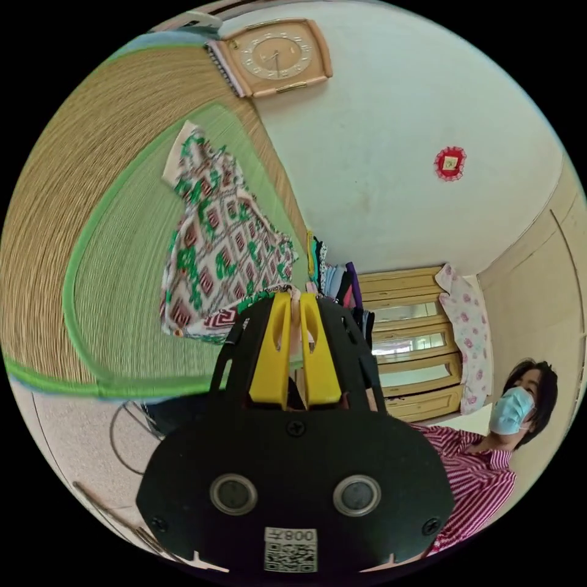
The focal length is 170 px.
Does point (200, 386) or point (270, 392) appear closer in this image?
point (270, 392)

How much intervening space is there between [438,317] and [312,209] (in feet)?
5.886

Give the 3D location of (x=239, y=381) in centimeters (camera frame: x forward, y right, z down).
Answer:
(6.6, -2.5, 3.5)

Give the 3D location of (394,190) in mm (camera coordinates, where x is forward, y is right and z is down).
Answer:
(885, 629, -711)

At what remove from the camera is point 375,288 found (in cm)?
193.4

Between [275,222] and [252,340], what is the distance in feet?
2.270

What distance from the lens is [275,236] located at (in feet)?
2.084

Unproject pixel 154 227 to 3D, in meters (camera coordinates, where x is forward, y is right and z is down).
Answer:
(0.189, -0.212, -0.107)

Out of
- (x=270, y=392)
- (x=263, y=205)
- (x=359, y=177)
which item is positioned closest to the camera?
(x=270, y=392)

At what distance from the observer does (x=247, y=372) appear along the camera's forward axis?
0.228ft

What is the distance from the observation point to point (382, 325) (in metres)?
1.797

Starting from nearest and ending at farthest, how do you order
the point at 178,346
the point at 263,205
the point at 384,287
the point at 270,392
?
the point at 270,392 < the point at 178,346 < the point at 263,205 < the point at 384,287

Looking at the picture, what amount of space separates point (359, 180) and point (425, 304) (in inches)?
62.63

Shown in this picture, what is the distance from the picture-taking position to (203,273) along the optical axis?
29.3 cm

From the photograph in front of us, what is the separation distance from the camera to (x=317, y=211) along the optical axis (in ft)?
3.724

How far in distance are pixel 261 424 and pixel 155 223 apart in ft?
0.955

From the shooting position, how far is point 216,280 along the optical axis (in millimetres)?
326

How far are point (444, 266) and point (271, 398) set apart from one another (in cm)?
244.4

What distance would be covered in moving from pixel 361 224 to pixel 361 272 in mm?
869

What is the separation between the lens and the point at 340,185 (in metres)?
0.905

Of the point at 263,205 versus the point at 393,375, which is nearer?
the point at 263,205

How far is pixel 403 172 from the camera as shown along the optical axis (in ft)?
2.406
